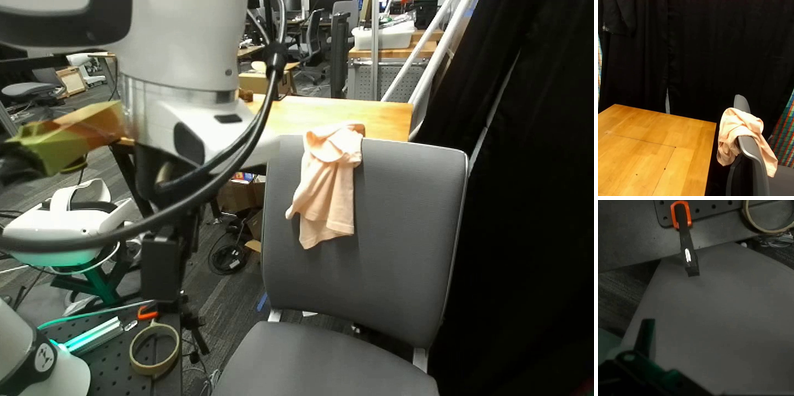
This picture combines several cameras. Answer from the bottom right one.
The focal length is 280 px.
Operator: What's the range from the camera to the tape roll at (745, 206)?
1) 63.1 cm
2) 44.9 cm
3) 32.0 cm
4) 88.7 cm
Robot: 2
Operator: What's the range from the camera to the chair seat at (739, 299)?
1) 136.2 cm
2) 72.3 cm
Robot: 2
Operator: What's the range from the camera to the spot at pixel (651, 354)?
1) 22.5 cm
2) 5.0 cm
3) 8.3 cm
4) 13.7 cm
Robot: 4
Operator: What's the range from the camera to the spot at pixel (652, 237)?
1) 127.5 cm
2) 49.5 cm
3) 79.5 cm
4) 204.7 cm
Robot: 2
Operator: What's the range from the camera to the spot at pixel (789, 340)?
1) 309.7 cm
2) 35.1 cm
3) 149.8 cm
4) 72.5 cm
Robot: 4
